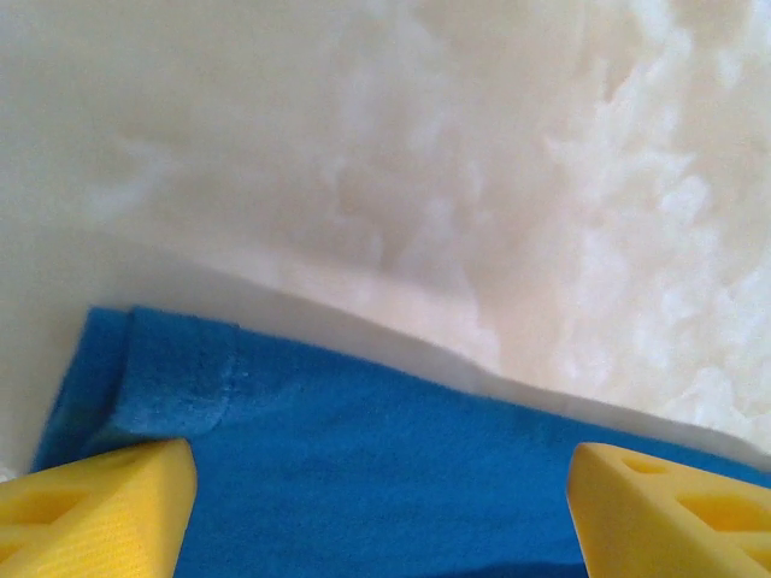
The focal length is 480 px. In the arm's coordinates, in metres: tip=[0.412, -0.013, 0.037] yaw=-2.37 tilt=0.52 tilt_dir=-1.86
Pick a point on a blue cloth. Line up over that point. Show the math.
Blue cloth: pixel (346, 466)
Spot straight below the gripper: (342, 421)
Gap right in the image ≈ 0.002 m
Gap up in the image ≈ -0.014 m
Image right, in the arm's axes = (cos(yaw), sin(yaw)) = (cos(-2.37), sin(-2.37)) = (-0.717, -0.697)
Image up, in the arm's axes = (-sin(yaw), cos(yaw)) = (0.697, -0.717)
Move = gap right × image right + gap up × image up = 0.002 × (-0.717, -0.697) + (-0.014) × (0.697, -0.717) = (-0.011, 0.009) m
Goal = tip + move = (0.412, -0.013) + (-0.011, 0.009) = (0.401, -0.004) m
Length of the move = √((-0.011)² + 0.009²) = 0.014 m
Lined up already (within 0.02 m)? 0.014 < 0.02, so yes
